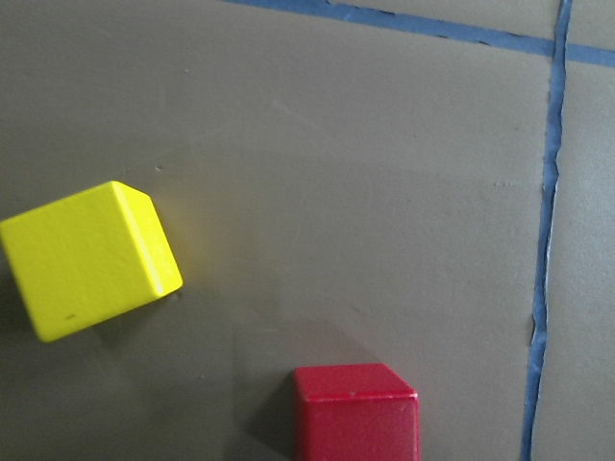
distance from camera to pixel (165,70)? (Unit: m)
0.226 m
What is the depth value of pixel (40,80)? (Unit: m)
0.219 m
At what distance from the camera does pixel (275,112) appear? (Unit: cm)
23.2 cm
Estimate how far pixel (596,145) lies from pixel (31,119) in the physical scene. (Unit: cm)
30.1 cm
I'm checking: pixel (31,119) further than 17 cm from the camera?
Yes
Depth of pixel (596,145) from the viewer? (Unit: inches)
10.0 in
